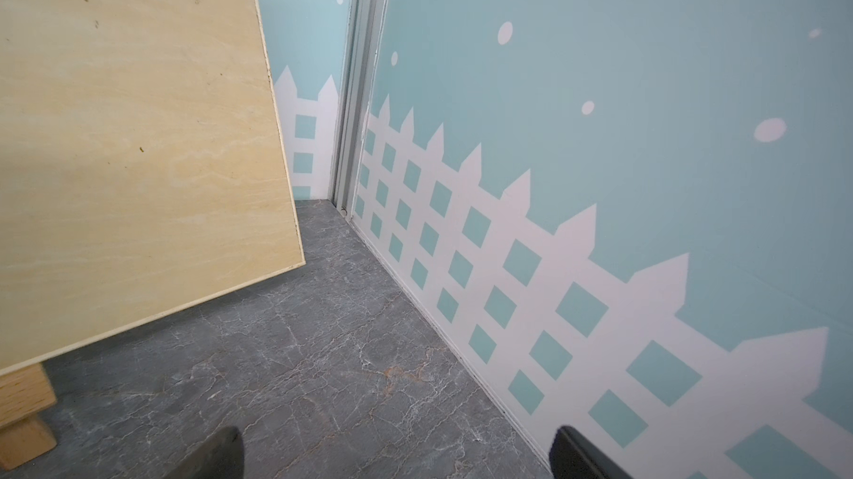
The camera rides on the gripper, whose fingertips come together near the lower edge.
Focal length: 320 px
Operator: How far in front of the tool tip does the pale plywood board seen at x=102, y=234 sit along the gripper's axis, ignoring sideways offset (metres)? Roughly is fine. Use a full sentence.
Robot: Counting only the direction the gripper points, the pale plywood board seen at x=102, y=234 is ahead of the jaw tips by 0.11 metres.
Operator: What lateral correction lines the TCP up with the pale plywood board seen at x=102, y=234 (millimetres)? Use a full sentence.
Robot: Lining my fingers up with the pale plywood board seen at x=102, y=234 takes a sideways move of 172 millimetres to the left.
